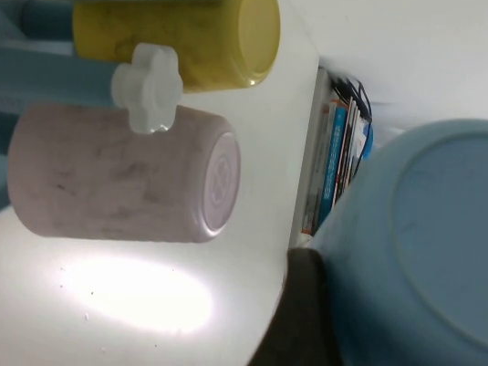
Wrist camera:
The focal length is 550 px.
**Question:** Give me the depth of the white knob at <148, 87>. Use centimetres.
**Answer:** around 18.3 centimetres

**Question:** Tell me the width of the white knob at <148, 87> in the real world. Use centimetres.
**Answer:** around 2.7 centimetres

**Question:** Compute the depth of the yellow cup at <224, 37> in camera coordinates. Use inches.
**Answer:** around 9.7 inches

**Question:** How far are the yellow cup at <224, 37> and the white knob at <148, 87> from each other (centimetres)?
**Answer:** around 7.2 centimetres

